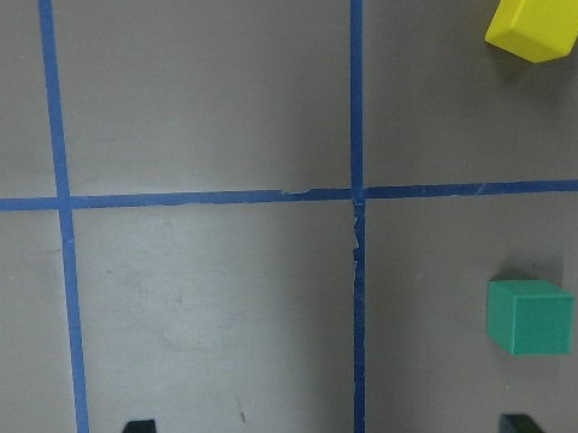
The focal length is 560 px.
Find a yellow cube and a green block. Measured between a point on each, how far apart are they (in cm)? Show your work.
Yellow cube: at (543, 10), depth ≈ 40.1 cm
Green block: at (530, 312), depth ≈ 43.8 cm
Gap in the image plane ≈ 22.4 cm
Depth gap = 43.8 - 40.1 = 3.7 cm
Straight-line distance = √(gap in the image plane² + depth gap²) = √(22.4² + 3.7²) = 22.7 cm
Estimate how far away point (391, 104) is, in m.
0.456
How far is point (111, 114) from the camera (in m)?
0.447
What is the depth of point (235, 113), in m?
0.451
